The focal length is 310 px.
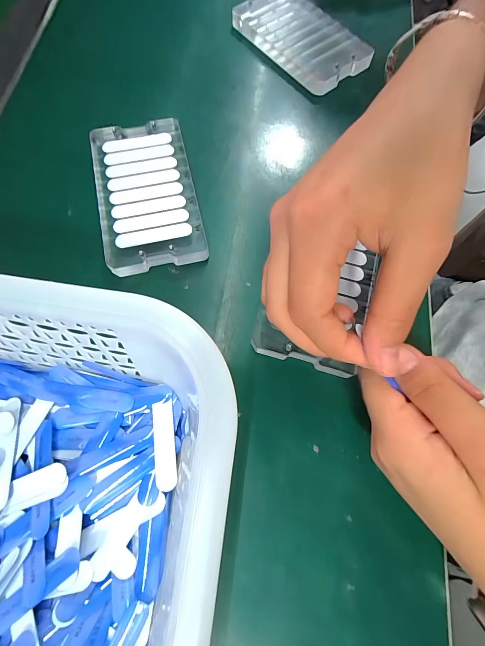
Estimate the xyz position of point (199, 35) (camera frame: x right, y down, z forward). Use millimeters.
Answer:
(-42, -280, 300)

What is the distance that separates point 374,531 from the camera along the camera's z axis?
171 millimetres

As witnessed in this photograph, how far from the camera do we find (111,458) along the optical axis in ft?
0.501

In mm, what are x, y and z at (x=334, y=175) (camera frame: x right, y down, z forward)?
(34, -55, 115)

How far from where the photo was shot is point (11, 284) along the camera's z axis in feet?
0.385

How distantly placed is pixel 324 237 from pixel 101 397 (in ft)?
0.446

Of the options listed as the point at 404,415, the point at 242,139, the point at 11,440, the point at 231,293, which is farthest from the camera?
the point at 242,139

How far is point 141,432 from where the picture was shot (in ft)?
0.525

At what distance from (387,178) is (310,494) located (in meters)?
0.164

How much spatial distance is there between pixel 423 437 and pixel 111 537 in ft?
0.486

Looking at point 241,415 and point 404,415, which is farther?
point 241,415

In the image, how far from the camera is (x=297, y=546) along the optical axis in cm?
16.8

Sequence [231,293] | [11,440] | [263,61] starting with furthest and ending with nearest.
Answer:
1. [263,61]
2. [231,293]
3. [11,440]

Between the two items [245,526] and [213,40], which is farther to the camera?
[213,40]

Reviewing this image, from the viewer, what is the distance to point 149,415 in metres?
0.165

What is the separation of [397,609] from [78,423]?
19.3cm

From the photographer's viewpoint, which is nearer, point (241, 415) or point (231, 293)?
point (241, 415)

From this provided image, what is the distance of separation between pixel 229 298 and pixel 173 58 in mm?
254

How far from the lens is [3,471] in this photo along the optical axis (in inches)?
5.84

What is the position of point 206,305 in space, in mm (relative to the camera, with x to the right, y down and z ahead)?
(-24, -12, 210)

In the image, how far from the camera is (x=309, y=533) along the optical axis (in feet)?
0.555

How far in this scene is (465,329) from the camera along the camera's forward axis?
0.909ft

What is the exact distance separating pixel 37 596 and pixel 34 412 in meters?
0.078
